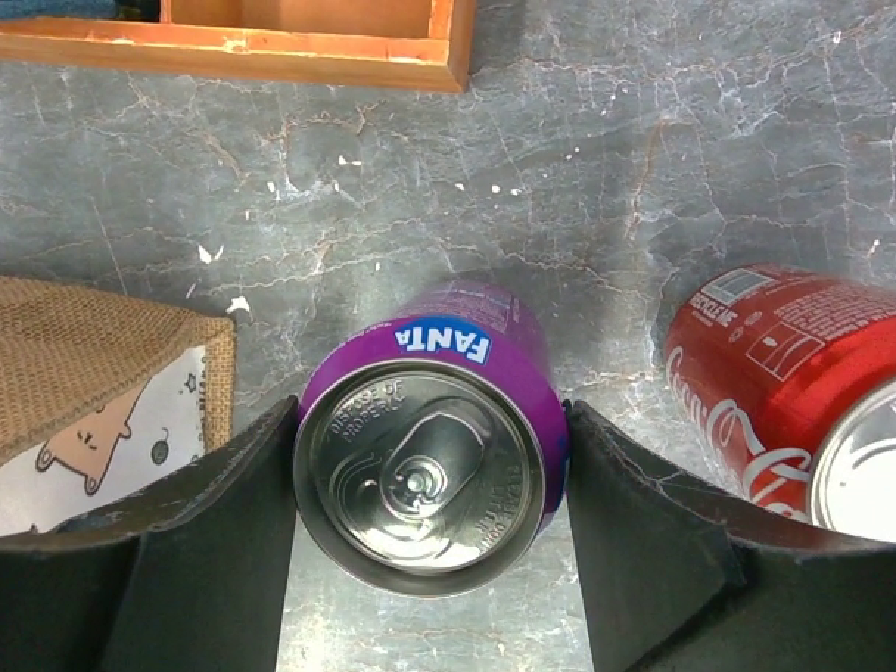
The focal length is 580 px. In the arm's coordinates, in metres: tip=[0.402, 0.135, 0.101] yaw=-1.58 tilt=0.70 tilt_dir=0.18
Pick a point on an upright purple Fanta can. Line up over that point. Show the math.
Upright purple Fanta can: at (420, 487)
Going straight down, the gripper lands at: (434, 420)
Gap right in the picture ≈ 0.002 m
Gap up in the picture ≈ -0.003 m
Picture right, in the arm's axes = (cos(yaw), sin(yaw)) = (cos(-1.58), sin(-1.58)) = (-0.009, -1.000)
Picture up, in the arm's axes = (-sin(yaw), cos(yaw)) = (1.000, -0.009)
Move = gap right × picture right + gap up × picture up = 0.002 × (-0.009, -1.000) + (-0.003) × (1.000, -0.009) = (-0.003, -0.002) m
Target = tip + move = (0.402, 0.135) + (-0.003, -0.002) = (0.399, 0.133) m
Length of the move = √((-0.003)² + (-0.002)²) = 0.004 m
Already lined up (within 0.02 m)? 0.004 < 0.02, so yes
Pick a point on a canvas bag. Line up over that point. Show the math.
Canvas bag: at (74, 354)
Going straight down, the gripper lands at: (434, 420)
Gap right in the picture ≈ -0.136 m
Gap up in the picture ≈ 0.007 m
Picture right, in the arm's axes = (cos(yaw), sin(yaw)) = (cos(-1.58), sin(-1.58)) = (-0.009, -1.000)
Picture up, in the arm's axes = (-sin(yaw), cos(yaw)) = (1.000, -0.009)
Move = gap right × picture right + gap up × picture up = -0.136 × (-0.009, -1.000) + 0.007 × (1.000, -0.009) = (0.008, 0.136) m
Target = tip + move = (0.402, 0.135) + (0.008, 0.136) = (0.410, 0.271) m
Length of the move = √(0.008² + 0.136²) = 0.136 m
Already lined up (within 0.02 m)? 0.136 ≥ 0.02, so no
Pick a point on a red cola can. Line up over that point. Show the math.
Red cola can: at (796, 383)
Going straight down, the gripper lands at: (434, 420)
Gap right in the picture ≈ 0.080 m
Gap up in the picture ≈ 0.017 m
Picture right, in the arm's axes = (cos(yaw), sin(yaw)) = (cos(-1.58), sin(-1.58)) = (-0.009, -1.000)
Picture up, in the arm's axes = (-sin(yaw), cos(yaw)) = (1.000, -0.009)
Move = gap right × picture right + gap up × picture up = 0.080 × (-0.009, -1.000) + 0.017 × (1.000, -0.009) = (0.016, -0.080) m
Target = tip + move = (0.402, 0.135) + (0.016, -0.080) = (0.418, 0.055) m
Length of the move = √(0.016² + (-0.080)²) = 0.082 m
Already lined up (within 0.02 m)? 0.082 ≥ 0.02, so no
